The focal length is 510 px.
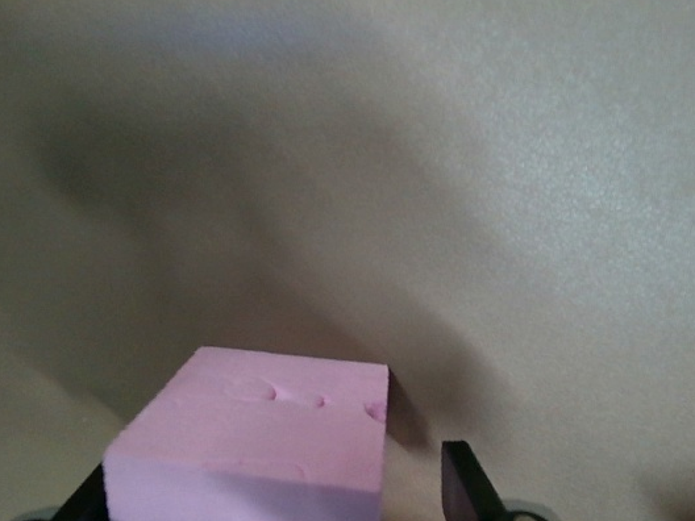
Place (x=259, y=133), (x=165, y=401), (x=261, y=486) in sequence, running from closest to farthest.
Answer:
(x=261, y=486)
(x=165, y=401)
(x=259, y=133)

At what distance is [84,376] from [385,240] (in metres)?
0.113

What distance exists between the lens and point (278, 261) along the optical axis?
15.3 centimetres

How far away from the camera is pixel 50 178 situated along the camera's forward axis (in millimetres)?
154

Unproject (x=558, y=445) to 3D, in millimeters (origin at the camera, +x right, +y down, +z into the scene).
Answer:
(65, 57, 157)

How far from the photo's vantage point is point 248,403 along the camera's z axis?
0.127 m

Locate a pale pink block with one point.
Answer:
[252,471]

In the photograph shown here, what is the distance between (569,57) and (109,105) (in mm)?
128

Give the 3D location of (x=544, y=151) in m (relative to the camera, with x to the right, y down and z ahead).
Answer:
(0.052, -0.029, 0.138)

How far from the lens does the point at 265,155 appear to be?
14.6 centimetres

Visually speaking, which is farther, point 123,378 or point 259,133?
point 123,378

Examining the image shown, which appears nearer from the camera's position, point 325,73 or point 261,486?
point 261,486

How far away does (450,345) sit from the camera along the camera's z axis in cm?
15.4

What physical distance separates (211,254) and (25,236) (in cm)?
6.3

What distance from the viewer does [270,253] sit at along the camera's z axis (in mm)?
153

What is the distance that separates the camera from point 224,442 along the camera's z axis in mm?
109

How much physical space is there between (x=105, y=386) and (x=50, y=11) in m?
0.118

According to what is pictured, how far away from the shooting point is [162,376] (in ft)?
0.547
